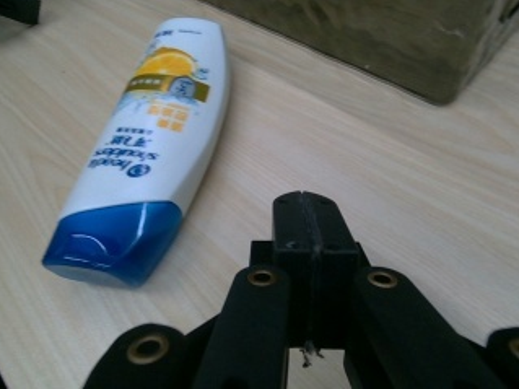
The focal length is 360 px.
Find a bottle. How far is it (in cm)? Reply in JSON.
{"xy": [143, 171], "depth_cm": 16.6}
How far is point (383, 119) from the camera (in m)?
0.20
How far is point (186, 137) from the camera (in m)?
0.18
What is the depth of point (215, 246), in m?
0.17
